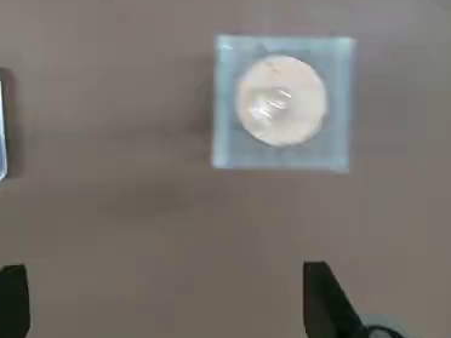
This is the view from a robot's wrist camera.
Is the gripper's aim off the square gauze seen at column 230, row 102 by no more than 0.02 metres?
No
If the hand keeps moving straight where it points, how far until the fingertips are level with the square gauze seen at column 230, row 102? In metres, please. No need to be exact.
Around 0.30 metres forward.
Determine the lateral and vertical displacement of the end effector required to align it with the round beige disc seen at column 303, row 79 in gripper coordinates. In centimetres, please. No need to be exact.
The sideways and vertical offset from the gripper's axis to the round beige disc seen at column 303, row 79 is 11 centimetres to the right and 4 centimetres up.
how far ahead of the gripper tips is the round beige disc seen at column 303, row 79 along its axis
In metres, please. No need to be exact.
Close to 0.28 metres.
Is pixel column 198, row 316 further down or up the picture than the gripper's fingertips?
Pixel column 198, row 316 is further down in the picture.
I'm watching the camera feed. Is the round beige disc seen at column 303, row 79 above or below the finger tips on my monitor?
In the image, the round beige disc seen at column 303, row 79 is above the finger tips.
